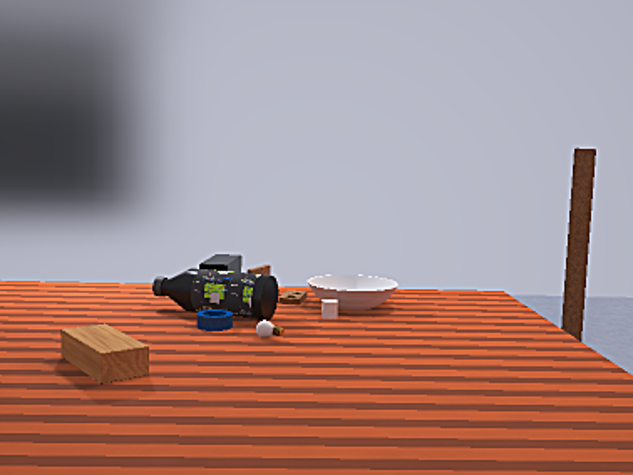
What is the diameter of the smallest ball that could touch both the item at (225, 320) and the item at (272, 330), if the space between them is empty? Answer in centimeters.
5
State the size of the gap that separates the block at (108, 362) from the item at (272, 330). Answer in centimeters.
18
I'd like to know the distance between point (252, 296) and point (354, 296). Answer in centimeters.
16
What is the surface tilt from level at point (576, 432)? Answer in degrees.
0
